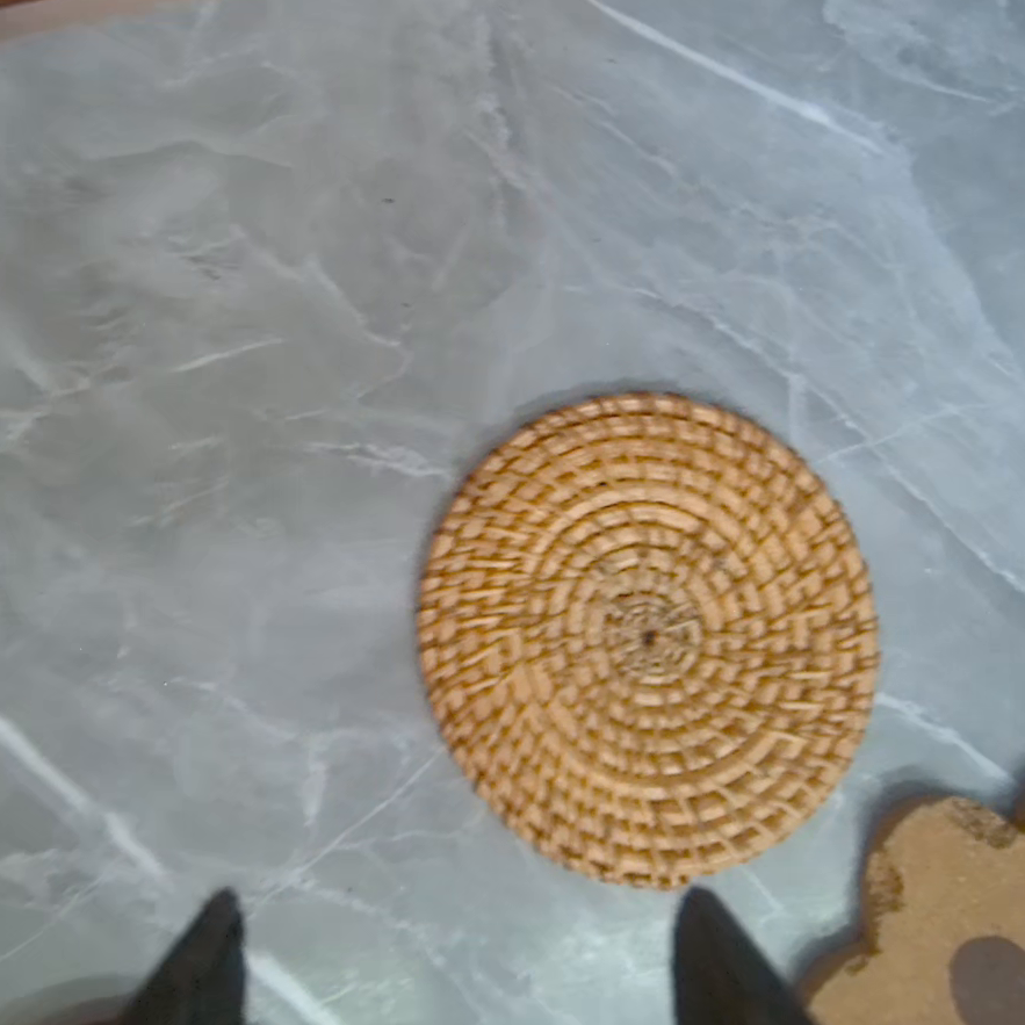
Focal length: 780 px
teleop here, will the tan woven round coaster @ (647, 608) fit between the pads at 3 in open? no
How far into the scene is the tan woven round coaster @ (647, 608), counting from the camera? 7.3 in
